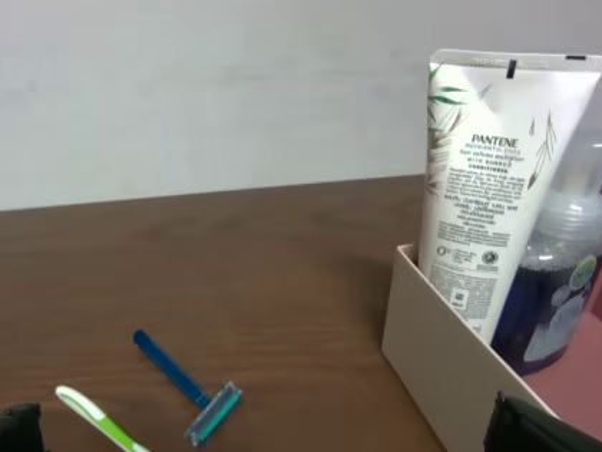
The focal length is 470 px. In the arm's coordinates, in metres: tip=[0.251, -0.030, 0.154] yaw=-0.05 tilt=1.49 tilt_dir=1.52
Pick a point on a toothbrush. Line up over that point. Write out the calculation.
Toothbrush: pixel (69, 395)
Where the gripper would land: below the picture
Error right in the picture: about -0.126 m
Error up in the picture: about 0.154 m
Picture right, in the arm's axes = (cos(yaw), sin(yaw)) = (cos(-0.05), sin(-0.05)) = (0.999, -0.050)
Picture up, in the arm's axes = (-sin(yaw), cos(yaw)) = (0.050, 0.999)
Move = error right * picture right + error up * picture up = -0.126 * (0.999, -0.050) + 0.154 * (0.050, 0.999) = (-0.118, 0.160) m
Target = tip + move = (0.251, -0.030) + (-0.118, 0.160) = (0.133, 0.130) m
Distance to move = sqrt((-0.118)^2 + 0.160^2) = 0.199 m
Lined up before moving (within 0.02 m)? 0.199 >= 0.02, so no
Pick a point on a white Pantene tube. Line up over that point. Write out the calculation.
White Pantene tube: pixel (508, 99)
Where the gripper would land: below the picture
Error right in the picture: about 0.122 m
Error up in the picture: about 0.169 m
Picture right, in the arm's axes = (cos(yaw), sin(yaw)) = (cos(-0.05), sin(-0.05)) = (0.999, -0.050)
Picture up, in the arm's axes = (-sin(yaw), cos(yaw)) = (0.050, 0.999)
Move = error right * picture right + error up * picture up = 0.122 * (0.999, -0.050) + 0.169 * (0.050, 0.999) = (0.130, 0.163) m
Target = tip + move = (0.251, -0.030) + (0.130, 0.163) = (0.381, 0.133) m
Distance to move = sqrt(0.130^2 + 0.163^2) = 0.208 m
Lined up before moving (within 0.02 m)? 0.208 >= 0.02, so no
